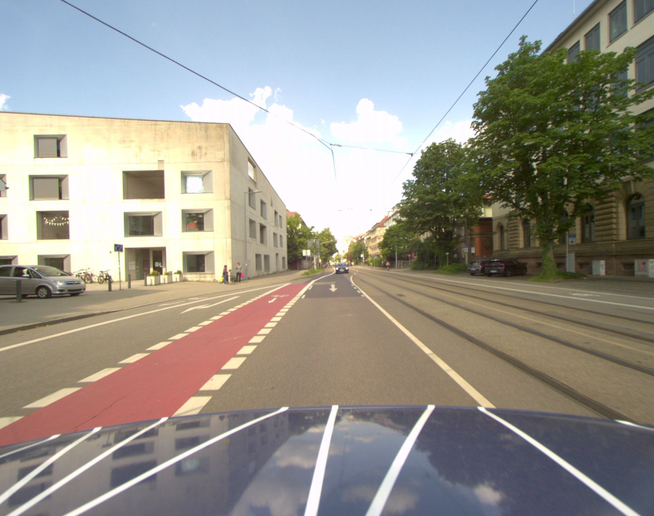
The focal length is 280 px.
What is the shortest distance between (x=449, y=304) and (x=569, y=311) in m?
3.43

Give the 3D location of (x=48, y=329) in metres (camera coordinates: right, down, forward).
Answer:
(-8.10, 2.10, 8.52)

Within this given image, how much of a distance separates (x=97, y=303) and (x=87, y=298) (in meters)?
2.04

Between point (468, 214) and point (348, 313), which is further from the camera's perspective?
point (468, 214)

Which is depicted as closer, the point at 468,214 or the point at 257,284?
the point at 257,284

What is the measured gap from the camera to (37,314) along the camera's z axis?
33.8ft

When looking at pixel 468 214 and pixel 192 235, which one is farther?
pixel 468 214

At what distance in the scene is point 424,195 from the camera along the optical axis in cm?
3185

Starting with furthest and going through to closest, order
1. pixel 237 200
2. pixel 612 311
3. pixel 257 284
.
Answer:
pixel 237 200 → pixel 257 284 → pixel 612 311

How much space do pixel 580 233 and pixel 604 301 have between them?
15887 mm

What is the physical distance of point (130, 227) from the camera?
2558 cm

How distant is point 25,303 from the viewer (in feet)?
41.7

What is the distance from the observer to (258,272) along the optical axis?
107 feet

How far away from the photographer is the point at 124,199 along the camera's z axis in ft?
81.8

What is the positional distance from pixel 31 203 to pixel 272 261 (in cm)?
2375

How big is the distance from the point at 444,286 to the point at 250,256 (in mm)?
19851

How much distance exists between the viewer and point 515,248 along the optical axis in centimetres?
2922

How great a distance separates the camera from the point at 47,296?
1325 centimetres

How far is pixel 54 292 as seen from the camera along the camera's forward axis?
43.9 feet

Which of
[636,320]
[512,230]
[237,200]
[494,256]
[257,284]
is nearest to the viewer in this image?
[636,320]

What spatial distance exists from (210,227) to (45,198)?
46.4 feet

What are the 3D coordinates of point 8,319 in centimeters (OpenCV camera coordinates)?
(-1010, 197, 932)

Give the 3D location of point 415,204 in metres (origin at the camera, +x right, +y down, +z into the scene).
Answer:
(10.16, -6.09, 32.19)
